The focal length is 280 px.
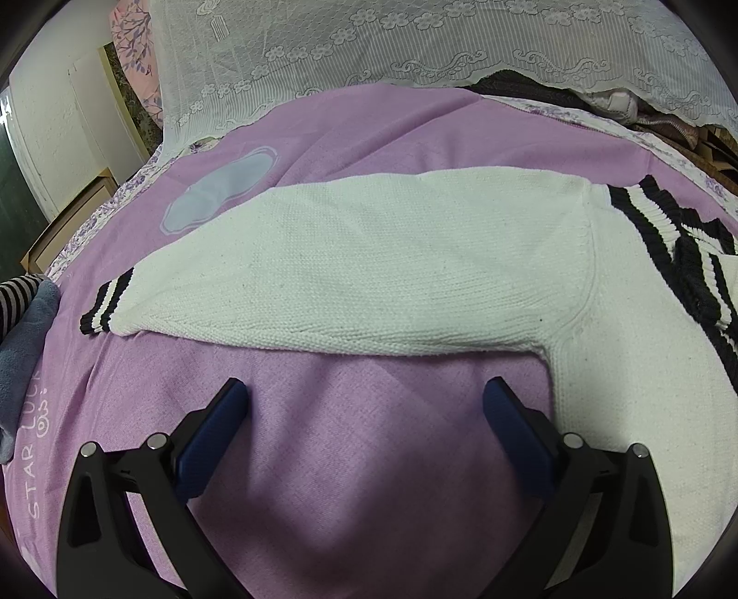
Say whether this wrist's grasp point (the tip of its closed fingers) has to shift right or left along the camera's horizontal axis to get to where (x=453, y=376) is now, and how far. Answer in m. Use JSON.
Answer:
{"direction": "right", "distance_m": 0.034}

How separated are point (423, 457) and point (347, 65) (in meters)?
0.63

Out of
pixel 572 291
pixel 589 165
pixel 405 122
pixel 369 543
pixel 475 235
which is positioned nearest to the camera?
pixel 369 543

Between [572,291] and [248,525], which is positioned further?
[572,291]

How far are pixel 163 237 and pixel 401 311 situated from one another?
261mm

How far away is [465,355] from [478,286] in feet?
0.10

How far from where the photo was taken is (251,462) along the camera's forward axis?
0.09 metres

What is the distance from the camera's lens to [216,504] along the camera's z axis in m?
0.08

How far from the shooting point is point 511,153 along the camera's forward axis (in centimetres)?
19.9

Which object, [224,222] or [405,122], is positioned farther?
[405,122]

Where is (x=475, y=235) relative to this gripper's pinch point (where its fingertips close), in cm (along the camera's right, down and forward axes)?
(5.8, -7.0, 0.8)

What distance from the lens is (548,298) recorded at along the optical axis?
4.20 inches

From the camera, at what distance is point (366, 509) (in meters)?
0.08

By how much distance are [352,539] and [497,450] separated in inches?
2.30

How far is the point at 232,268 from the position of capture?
145 millimetres

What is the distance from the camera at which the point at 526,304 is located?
4.22 inches

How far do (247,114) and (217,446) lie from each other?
700mm

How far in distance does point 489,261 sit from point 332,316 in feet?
0.26

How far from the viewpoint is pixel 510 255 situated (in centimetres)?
12.6

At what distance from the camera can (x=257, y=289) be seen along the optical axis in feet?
0.43

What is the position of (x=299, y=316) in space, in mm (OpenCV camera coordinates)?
(-28, 6, 119)

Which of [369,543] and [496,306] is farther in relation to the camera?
[496,306]

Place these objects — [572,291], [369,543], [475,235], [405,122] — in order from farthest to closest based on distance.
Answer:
[405,122] > [475,235] > [572,291] > [369,543]

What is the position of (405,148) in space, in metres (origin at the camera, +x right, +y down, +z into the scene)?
(0.035, -0.135, 0.221)

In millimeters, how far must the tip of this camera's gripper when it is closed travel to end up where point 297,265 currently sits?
64

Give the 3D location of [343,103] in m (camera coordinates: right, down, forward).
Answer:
(-0.030, -0.276, 0.322)

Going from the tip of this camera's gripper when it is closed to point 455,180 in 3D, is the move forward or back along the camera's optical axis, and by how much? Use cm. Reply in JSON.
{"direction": "forward", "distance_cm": 4.6}
